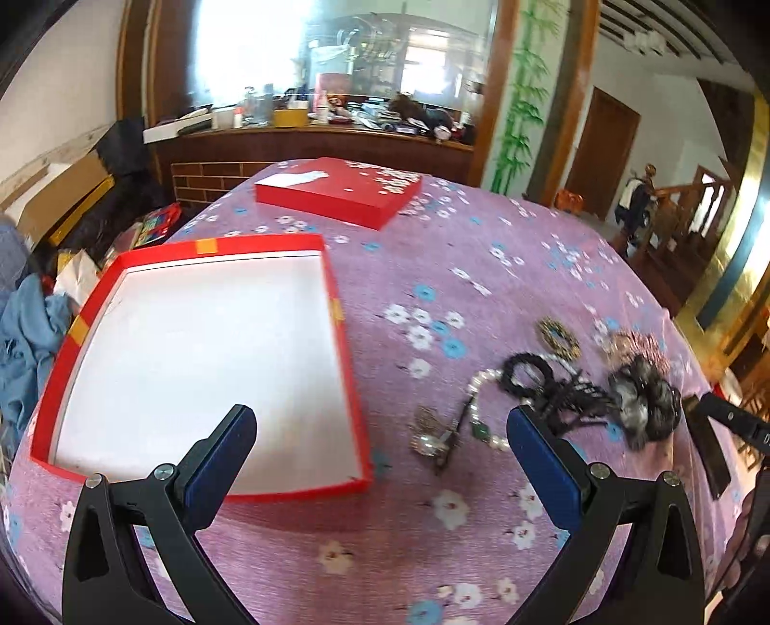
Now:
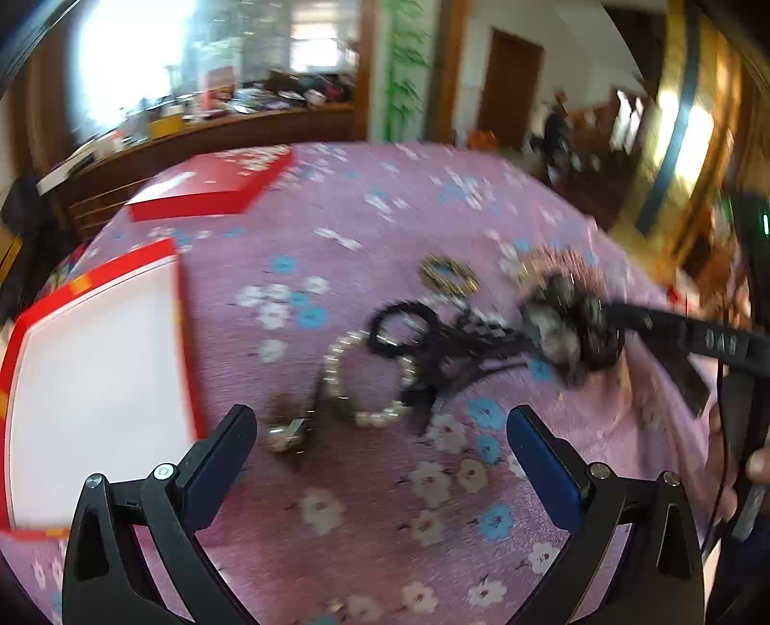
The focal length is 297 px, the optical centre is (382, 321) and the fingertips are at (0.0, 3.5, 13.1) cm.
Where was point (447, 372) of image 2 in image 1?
[563, 421]
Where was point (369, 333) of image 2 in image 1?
[501, 373]
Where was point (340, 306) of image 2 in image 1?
[475, 344]
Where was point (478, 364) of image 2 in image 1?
[580, 418]
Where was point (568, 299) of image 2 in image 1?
[645, 378]
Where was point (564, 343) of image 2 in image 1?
[637, 413]
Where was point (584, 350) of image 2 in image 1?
[649, 422]
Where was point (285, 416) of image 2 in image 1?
[432, 427]
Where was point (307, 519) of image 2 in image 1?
[438, 516]
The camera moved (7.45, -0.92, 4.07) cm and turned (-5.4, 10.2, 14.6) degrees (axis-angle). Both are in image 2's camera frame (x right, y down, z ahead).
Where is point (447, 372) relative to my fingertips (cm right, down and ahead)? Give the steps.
In image 1: (563, 421)
Lens distortion: too large to triangulate
Depth by eye ≈ 18.7 cm
Right of the camera = (x − centre x) × depth ÷ focal length = (447 − 382) × 18.7 ÷ 297 = 4.1 cm
Down from the camera = (y − centre y) × depth ÷ focal length = (372 − 321) × 18.7 ÷ 297 = 3.2 cm
From the fingertips = (right, down, depth) − fingertips = (4.1, 3.2, 18.7) − (0.0, 3.5, 13.1) = (4.1, -0.3, 5.6) cm
Would the fingertips close on that exact spot? no
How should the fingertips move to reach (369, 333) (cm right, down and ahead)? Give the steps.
In image 1: (501, 373)
Lens distortion: too large to triangulate
Depth by eye ≈ 21.6 cm
Right of the camera = (x − centre x) × depth ÷ focal length = (369 − 382) × 21.6 ÷ 297 = -0.9 cm
Down from the camera = (y − centre y) × depth ÷ focal length = (333 − 321) × 21.6 ÷ 297 = 0.9 cm
From the fingertips = (right, down, depth) − fingertips = (-0.9, 0.9, 21.6) − (0.0, 3.5, 13.1) = (-0.9, -2.6, 8.5) cm
Would the fingertips close on that exact spot? no
